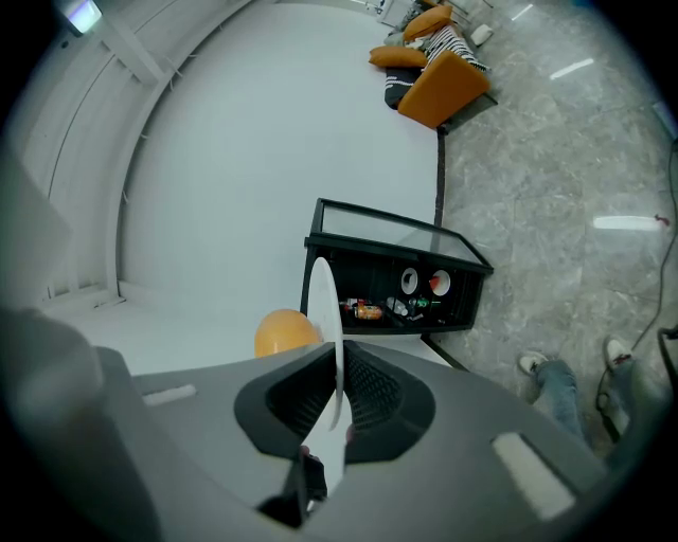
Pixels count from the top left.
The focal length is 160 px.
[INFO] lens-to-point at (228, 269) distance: 93.4 centimetres
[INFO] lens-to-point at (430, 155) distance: 105.3 centimetres
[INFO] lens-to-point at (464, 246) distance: 89.2 centimetres
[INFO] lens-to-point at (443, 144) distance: 106.5 centimetres
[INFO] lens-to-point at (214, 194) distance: 84.0 centimetres
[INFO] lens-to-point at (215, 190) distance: 83.7 centimetres
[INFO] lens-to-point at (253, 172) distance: 86.8 centimetres
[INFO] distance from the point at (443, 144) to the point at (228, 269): 200.8 centimetres
